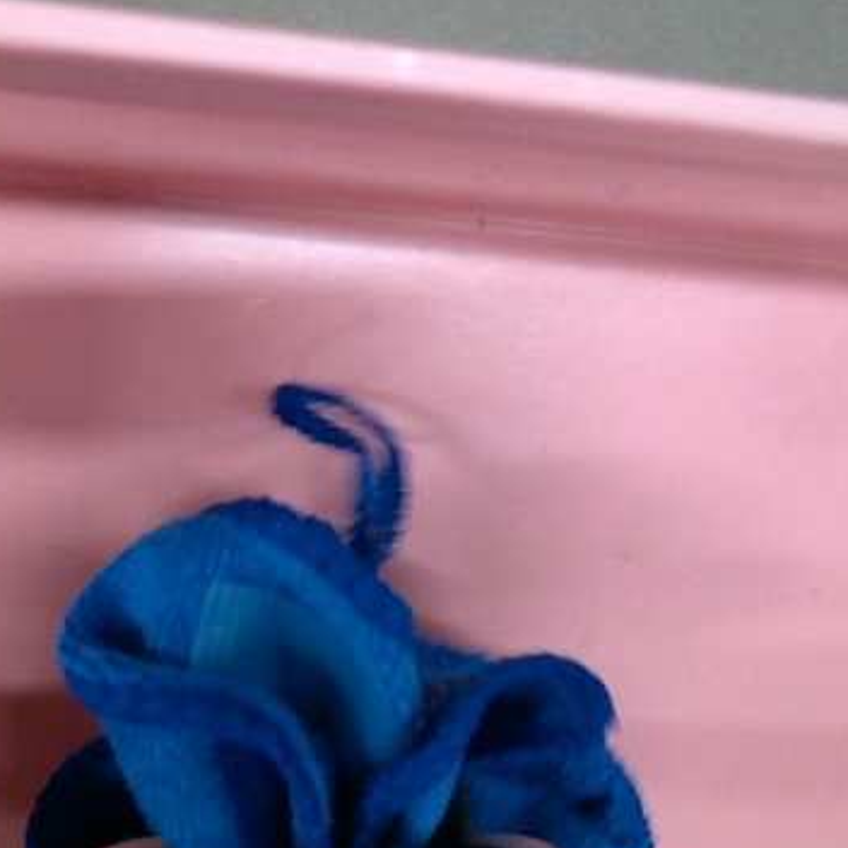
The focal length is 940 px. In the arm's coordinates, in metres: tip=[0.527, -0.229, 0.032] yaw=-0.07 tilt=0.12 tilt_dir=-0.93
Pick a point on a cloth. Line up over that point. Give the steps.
Cloth: at (292, 740)
Spot straight below the gripper: (337, 796)
Gap right in the picture ≈ -0.006 m
Gap up in the picture ≈ 0.033 m
Picture right, in the arm's axes = (cos(yaw), sin(yaw)) = (cos(-0.07), sin(-0.07)) = (0.998, -0.070)
Picture up, in the arm's axes = (-sin(yaw), cos(yaw)) = (0.070, 0.998)
Move = gap right · picture right + gap up · picture up = -0.006 · (0.998, -0.070) + 0.033 · (0.070, 0.998) = (-0.004, 0.033) m
New position = tip + move = (0.527, -0.229) + (-0.004, 0.033) = (0.523, -0.196) m
Length of the move = √((-0.004)² + 0.033²) = 0.033 m
Lined up already (within 0.02 m)? 0.033 ≥ 0.02, so no
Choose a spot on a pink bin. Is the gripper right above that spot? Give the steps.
Pink bin: at (769, 391)
Spot straight below the gripper: (337, 796)
Gap right in the picture ≈ 0.085 m
Gap up in the picture ≈ 0.067 m
Picture right, in the arm's axes = (cos(yaw), sin(yaw)) = (cos(-0.07), sin(-0.07)) = (0.998, -0.070)
Picture up, in the arm's axes = (-sin(yaw), cos(yaw)) = (0.070, 0.998)
Move = gap right · picture right + gap up · picture up = 0.085 · (0.998, -0.070) + 0.067 · (0.070, 0.998) = (0.090, 0.061) m
New position = tip + move = (0.527, -0.229) + (0.090, 0.061) = (0.617, -0.168) m
Length of the move = √(0.090² + 0.061²) = 0.109 m
Lined up (within 0.02 m)? 0.109 ≥ 0.02, so no
